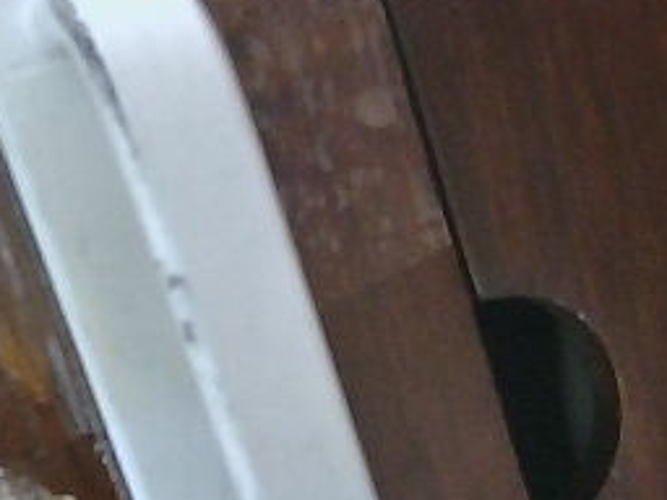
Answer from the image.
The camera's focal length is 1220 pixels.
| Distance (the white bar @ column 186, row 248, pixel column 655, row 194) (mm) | 90 |
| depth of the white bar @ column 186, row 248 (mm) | 131 |
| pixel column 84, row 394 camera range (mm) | 160 |
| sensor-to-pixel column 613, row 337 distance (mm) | 192 |
